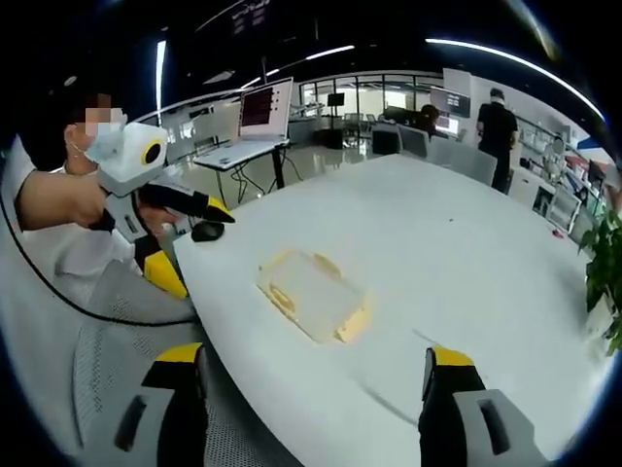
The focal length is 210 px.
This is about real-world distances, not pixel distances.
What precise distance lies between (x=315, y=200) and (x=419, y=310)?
0.413 m

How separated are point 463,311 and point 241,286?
0.377 meters

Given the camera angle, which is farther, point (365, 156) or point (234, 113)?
point (234, 113)

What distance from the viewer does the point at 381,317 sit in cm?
27.1

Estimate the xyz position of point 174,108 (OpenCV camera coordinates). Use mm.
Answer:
(-3844, -3929, 3737)

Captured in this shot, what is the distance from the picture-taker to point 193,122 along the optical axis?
430.4 centimetres

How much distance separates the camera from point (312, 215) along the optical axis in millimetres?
509

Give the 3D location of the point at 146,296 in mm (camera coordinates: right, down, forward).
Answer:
(-248, 71, 227)

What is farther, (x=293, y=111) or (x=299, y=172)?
(x=293, y=111)

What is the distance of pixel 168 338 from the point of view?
216 millimetres

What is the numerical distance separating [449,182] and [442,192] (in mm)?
160

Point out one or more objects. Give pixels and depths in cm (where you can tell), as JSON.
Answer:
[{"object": "grey mesh chair", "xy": [107, 360]}, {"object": "black mouse", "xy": [207, 231], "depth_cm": 45.4}, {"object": "container", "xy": [313, 294], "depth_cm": 31.7}]

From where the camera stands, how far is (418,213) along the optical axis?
0.491m

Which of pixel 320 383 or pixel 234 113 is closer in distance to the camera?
pixel 320 383

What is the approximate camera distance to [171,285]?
14.7cm

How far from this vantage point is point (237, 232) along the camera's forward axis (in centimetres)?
47.8

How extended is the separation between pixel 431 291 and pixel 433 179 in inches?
24.52

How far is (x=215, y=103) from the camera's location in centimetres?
434.4
